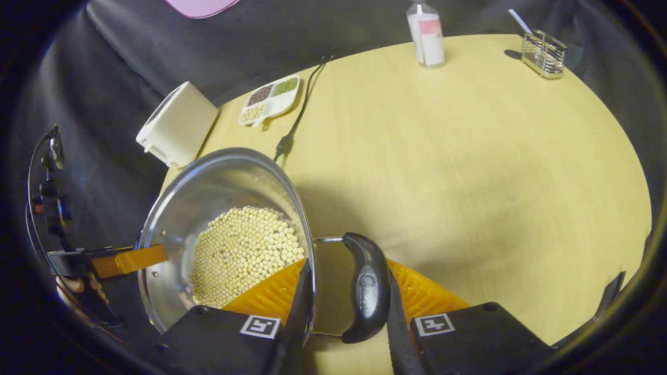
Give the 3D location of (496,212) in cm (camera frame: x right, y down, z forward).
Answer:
(19.8, 3.9, 21.5)

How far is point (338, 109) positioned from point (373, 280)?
1.215 ft

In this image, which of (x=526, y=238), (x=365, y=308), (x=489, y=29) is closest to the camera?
(x=365, y=308)

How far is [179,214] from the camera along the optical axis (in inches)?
9.83

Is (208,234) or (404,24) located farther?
(404,24)

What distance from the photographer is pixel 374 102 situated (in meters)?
0.377

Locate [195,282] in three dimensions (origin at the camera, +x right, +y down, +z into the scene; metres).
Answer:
(-0.186, 0.148, 0.229)

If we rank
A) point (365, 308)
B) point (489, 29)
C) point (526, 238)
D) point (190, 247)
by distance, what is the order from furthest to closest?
point (489, 29) > point (190, 247) > point (526, 238) > point (365, 308)

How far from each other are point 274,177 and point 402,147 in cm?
20.6

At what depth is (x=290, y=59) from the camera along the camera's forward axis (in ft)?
1.723

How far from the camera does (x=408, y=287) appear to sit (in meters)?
0.105

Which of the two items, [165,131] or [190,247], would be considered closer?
[190,247]

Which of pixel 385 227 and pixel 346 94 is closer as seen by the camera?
pixel 385 227

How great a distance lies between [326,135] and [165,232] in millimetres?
318

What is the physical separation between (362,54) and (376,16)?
0.436 feet

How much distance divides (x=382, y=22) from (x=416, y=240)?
570 mm

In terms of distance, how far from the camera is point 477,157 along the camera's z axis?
25.7 cm

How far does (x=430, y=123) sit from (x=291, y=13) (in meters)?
0.459

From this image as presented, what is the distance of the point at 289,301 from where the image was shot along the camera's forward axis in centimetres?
9.5

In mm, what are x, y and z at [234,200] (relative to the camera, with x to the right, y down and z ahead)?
(-126, 21, 263)

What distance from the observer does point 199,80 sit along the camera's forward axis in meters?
0.552

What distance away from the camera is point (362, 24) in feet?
1.355

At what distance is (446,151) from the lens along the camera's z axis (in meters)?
0.281
